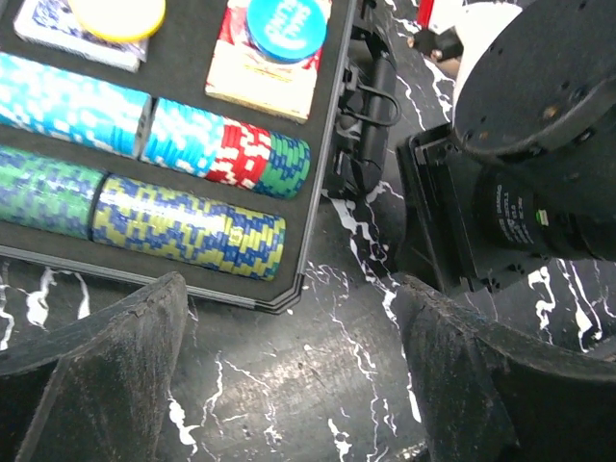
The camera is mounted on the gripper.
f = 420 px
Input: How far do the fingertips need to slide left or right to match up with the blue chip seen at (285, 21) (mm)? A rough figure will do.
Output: Probably 5 mm to the left.
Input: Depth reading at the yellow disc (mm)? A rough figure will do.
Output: 227 mm.
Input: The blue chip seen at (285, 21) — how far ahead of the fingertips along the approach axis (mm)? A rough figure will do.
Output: It's 177 mm.
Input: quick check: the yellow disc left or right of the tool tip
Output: Hmm, left.
